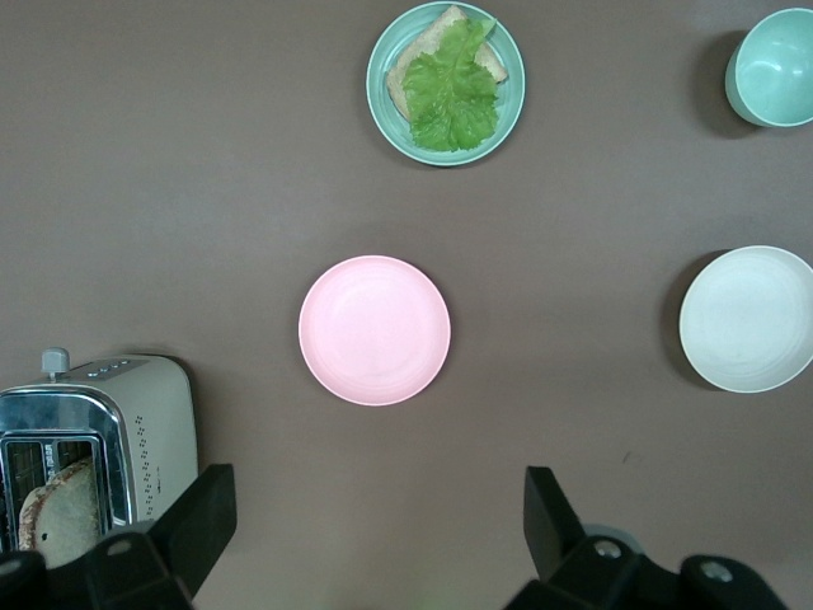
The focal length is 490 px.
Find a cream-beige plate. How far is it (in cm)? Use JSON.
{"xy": [748, 319], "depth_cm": 65.5}
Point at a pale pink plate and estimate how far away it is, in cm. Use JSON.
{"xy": [375, 331], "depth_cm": 66.7}
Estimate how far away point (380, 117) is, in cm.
62.0
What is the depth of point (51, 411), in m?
0.501
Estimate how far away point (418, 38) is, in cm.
60.8
